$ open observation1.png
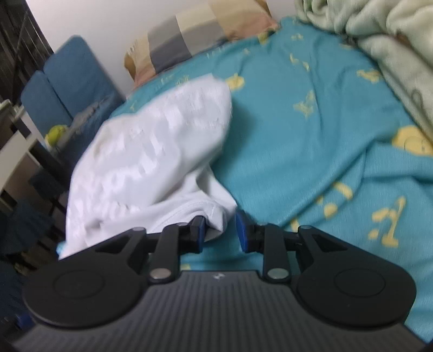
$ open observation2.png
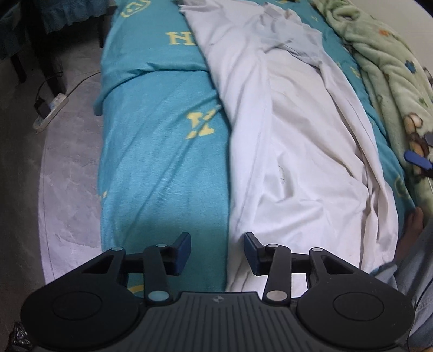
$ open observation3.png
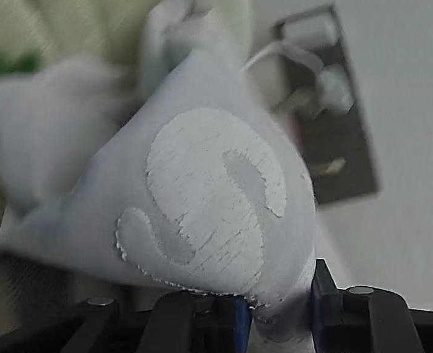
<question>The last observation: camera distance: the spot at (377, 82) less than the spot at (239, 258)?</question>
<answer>No</answer>
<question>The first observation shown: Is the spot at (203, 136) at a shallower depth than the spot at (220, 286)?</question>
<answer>No</answer>
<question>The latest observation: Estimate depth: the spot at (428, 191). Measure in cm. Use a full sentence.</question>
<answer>The spot at (428, 191) appears at a camera distance of 47.1 cm.</answer>
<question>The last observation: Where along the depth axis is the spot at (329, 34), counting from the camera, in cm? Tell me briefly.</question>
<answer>The spot at (329, 34) sits 52.2 cm from the camera.</answer>
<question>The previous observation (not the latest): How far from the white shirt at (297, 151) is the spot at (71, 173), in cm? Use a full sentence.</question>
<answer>The estimated distance from the white shirt at (297, 151) to the spot at (71, 173) is 65.3 cm.</answer>
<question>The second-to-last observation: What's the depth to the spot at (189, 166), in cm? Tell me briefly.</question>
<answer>The scene depth at the spot at (189, 166) is 21.1 cm.</answer>
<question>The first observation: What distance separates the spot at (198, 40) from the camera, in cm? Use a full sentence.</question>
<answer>The range from the camera to the spot at (198, 40) is 72.5 cm.</answer>
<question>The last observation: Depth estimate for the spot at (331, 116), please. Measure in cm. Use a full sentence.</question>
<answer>The spot at (331, 116) appears at a camera distance of 52.4 cm.</answer>
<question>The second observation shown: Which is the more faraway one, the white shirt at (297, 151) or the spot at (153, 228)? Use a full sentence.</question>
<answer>From the camera's viewpoint, the farther of the white shirt at (297, 151) and the spot at (153, 228) is the white shirt at (297, 151).</answer>
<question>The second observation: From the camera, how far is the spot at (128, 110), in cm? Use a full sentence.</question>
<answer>The spot at (128, 110) appears at a camera distance of 22.8 cm.</answer>
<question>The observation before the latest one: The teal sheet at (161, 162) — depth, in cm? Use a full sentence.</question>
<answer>The image puts the teal sheet at (161, 162) at a depth of 20.6 cm.</answer>
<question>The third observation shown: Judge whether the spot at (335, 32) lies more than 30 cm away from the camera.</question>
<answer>Yes</answer>
